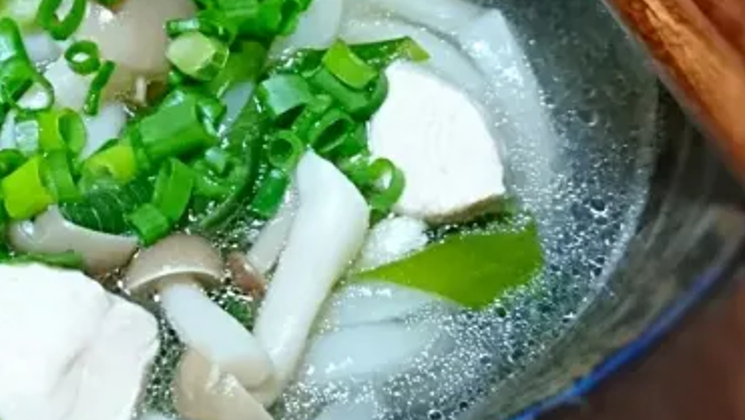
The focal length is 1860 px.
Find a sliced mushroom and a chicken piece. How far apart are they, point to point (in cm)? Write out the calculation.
Sliced mushroom: at (310, 264), depth ≈ 22.8 cm
Chicken piece: at (47, 352), depth ≈ 21.3 cm
Difference in the image plane ≈ 3.2 cm
Depth difference = 22.8 - 21.3 = 1.5 cm
Total distance = √(difference in the image plane² + depth difference²) = √(3.2² + 1.5²) = 3.5 cm
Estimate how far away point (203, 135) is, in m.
0.23
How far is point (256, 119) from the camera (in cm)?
23.9
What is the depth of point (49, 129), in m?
0.23
